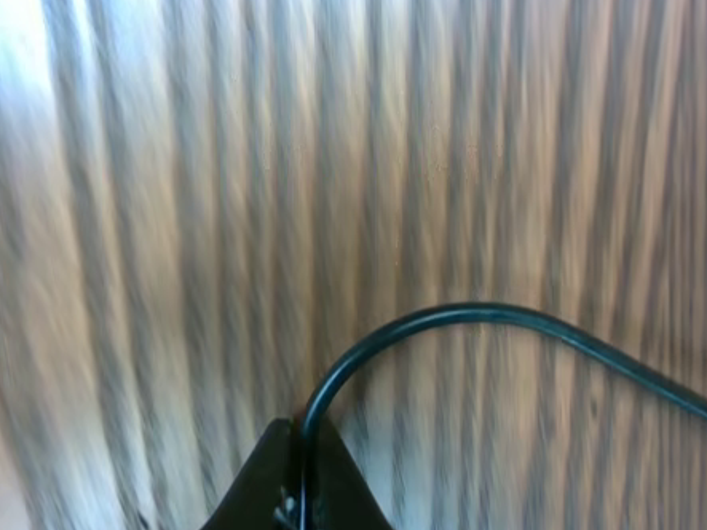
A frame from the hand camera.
**From the camera, how far is the spot at pixel (x=205, y=144)? Use centimetres.**
The depth is 8.7 centimeters.

**From the camera, how far is the spot at pixel (x=583, y=42)? Use centimetres.**
The depth is 8.4 centimeters.

**From the camera, how far is the spot at pixel (x=533, y=229)? Use centimetres.**
The depth is 9.2 centimeters.

**From the camera, how far is the spot at pixel (x=268, y=441)? Use centimetres.**
The depth is 8.3 centimeters.

**From the camera, how far is the spot at pixel (x=337, y=498)? Use centimetres.**
The depth is 6.5 centimeters.

**From the camera, how far is the spot at pixel (x=86, y=139)? Use centimetres.**
The depth is 8.6 centimeters.

**What's the straight distance from the spot at pixel (x=205, y=144) over to the spot at pixel (x=86, y=139)? Use centimetres.**
Around 2.1 centimeters, point to point.

**Please report the distance between the lens and the spot at pixel (x=605, y=29). Use centimetres.**
Somewhere near 8.4 centimeters.

